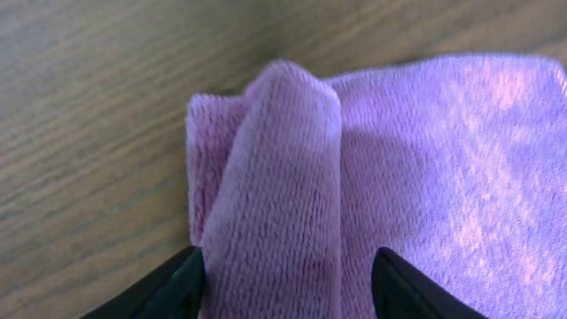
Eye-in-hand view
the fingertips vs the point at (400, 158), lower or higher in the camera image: lower
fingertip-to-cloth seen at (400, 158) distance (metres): 0.070
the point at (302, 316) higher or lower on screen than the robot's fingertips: lower
